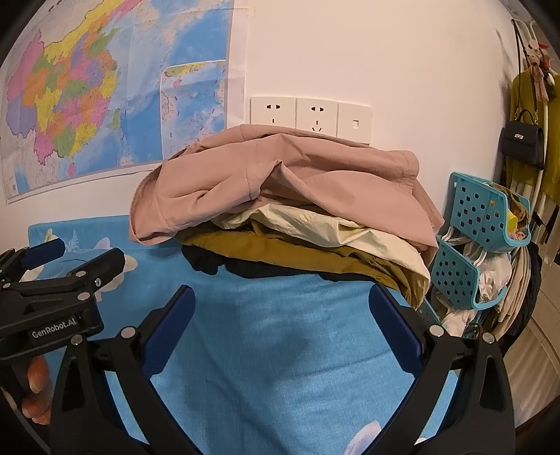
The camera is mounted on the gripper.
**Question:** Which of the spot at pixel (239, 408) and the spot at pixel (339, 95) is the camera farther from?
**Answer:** The spot at pixel (339, 95)

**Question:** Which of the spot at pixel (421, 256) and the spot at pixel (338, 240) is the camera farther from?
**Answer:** The spot at pixel (421, 256)

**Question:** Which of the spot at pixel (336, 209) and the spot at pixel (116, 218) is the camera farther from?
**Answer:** The spot at pixel (116, 218)

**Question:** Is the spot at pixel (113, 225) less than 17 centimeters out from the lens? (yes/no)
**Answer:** No

